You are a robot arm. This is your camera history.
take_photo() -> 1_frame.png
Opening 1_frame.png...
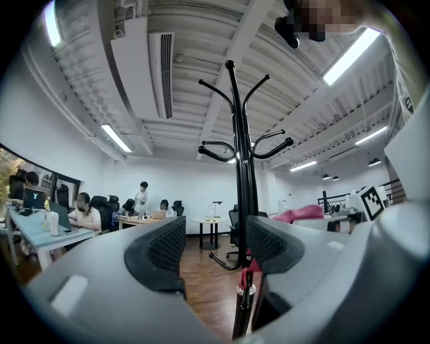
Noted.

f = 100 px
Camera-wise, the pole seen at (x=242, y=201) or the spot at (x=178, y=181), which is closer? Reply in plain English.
Between the spot at (x=178, y=181) and the pole seen at (x=242, y=201), the nearer to the camera turns out to be the pole seen at (x=242, y=201).
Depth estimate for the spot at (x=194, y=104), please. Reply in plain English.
Seen from the camera, the spot at (x=194, y=104) lies at a depth of 1.76 metres.
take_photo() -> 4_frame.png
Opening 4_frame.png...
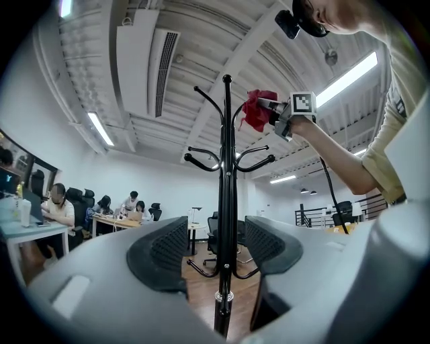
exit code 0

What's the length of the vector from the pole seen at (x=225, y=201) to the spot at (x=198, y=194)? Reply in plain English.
Taking depth into account, the pole seen at (x=225, y=201) and the spot at (x=198, y=194) are 3.23 metres apart.
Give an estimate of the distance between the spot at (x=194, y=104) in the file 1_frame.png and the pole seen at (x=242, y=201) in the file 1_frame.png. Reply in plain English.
The vector from the spot at (x=194, y=104) in the file 1_frame.png to the pole seen at (x=242, y=201) in the file 1_frame.png has a length of 2.07 metres.
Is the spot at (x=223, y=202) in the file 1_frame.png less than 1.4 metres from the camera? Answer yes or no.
no
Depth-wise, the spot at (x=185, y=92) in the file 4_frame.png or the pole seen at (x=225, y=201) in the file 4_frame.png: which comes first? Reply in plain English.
Of the pole seen at (x=225, y=201) in the file 4_frame.png and the spot at (x=185, y=92) in the file 4_frame.png, the one nearer the lens is the pole seen at (x=225, y=201) in the file 4_frame.png.
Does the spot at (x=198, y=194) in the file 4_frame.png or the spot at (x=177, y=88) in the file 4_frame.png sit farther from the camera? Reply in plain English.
As for the spot at (x=198, y=194) in the file 4_frame.png and the spot at (x=177, y=88) in the file 4_frame.png, the farther away is the spot at (x=198, y=194) in the file 4_frame.png.
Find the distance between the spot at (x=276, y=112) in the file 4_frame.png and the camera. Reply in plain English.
From where the picture was taken, the spot at (x=276, y=112) in the file 4_frame.png is about 0.28 metres away.
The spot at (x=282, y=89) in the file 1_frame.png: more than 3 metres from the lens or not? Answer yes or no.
no
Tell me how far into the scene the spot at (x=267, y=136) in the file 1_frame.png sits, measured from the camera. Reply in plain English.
Looking through the camera, the spot at (x=267, y=136) in the file 1_frame.png is about 0.33 metres away.
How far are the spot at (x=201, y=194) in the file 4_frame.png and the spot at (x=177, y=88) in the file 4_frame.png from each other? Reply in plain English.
From the spot at (x=201, y=194) in the file 4_frame.png to the spot at (x=177, y=88) in the file 4_frame.png it is 3.00 metres.
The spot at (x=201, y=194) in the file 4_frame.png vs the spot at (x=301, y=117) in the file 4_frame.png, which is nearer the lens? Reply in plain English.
Between the spot at (x=301, y=117) in the file 4_frame.png and the spot at (x=201, y=194) in the file 4_frame.png, the nearer to the camera turns out to be the spot at (x=301, y=117) in the file 4_frame.png.
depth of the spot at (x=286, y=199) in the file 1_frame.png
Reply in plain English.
Relative to the camera, the spot at (x=286, y=199) in the file 1_frame.png sits at a depth of 3.89 metres.
